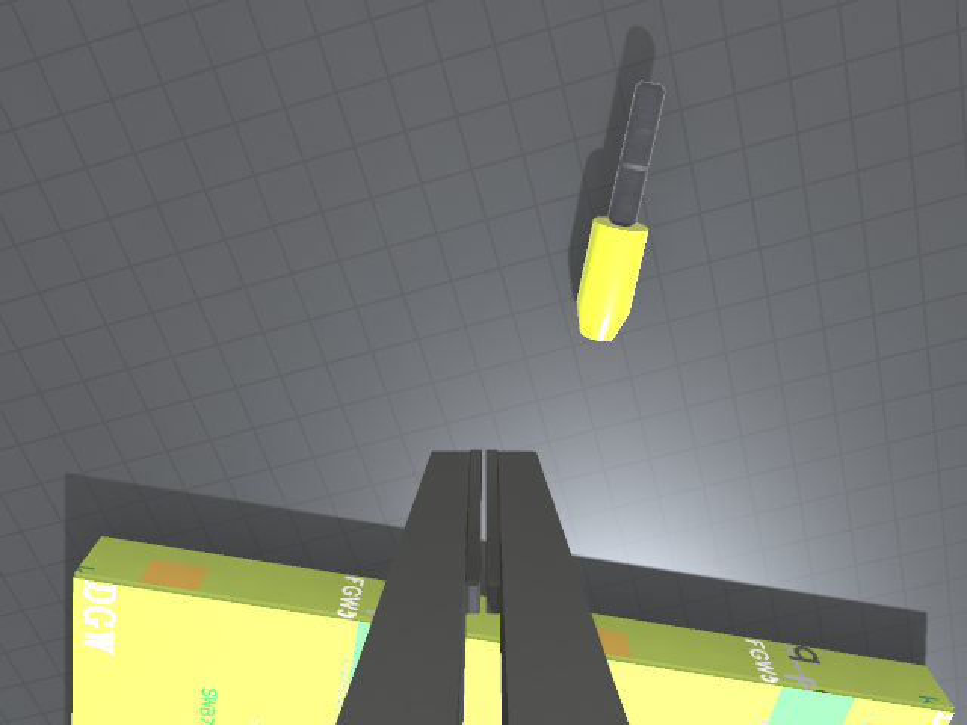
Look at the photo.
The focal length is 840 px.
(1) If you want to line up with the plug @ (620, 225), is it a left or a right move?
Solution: Right.
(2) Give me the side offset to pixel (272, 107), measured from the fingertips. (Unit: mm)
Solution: Left 46 millimetres.
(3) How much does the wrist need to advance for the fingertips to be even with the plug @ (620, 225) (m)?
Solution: 0.053 metres.
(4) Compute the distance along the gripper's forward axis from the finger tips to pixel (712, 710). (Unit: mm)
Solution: 47 millimetres.
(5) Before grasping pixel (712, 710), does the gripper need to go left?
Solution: No.
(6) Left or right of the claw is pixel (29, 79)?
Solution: Left.
